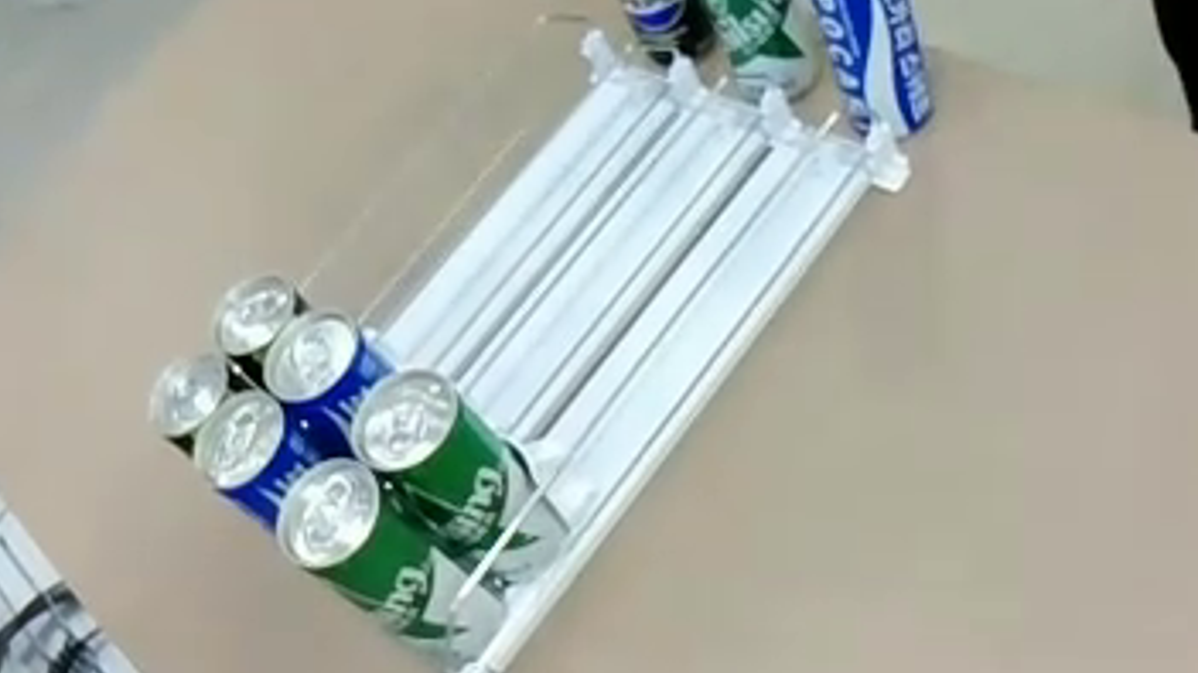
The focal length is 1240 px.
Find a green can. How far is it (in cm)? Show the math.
Pixel: (455, 473)
Opposite edges: (416, 519), (500, 439)
Span in pixels = √((500 - 416)² + (519 - 439)²) = 116 px
Actual span ≈ 5.3 cm
Depth = focal length · actual span / span in pixels = 1240 · 5.3 / 116 = 56.7 cm
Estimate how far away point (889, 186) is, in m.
0.70
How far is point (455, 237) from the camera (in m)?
0.80
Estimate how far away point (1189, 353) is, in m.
0.58
